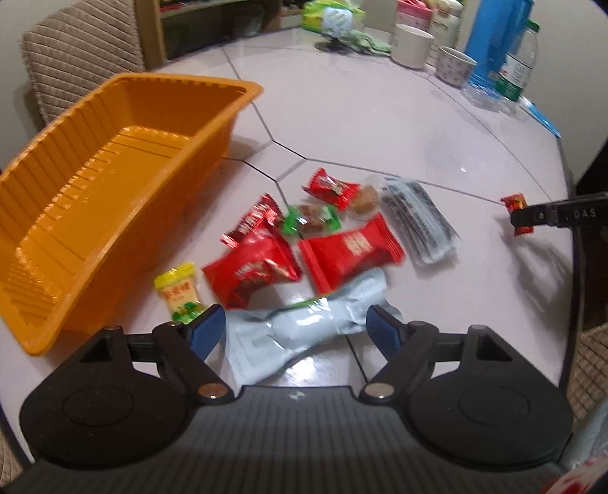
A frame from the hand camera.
the red candy at x=334, y=258 depth (from camera):
0.188 metres
depth of the orange tray at x=98, y=191:
0.235 metres
longest extent of the green-edged snack packet at x=304, y=218:
0.041 metres
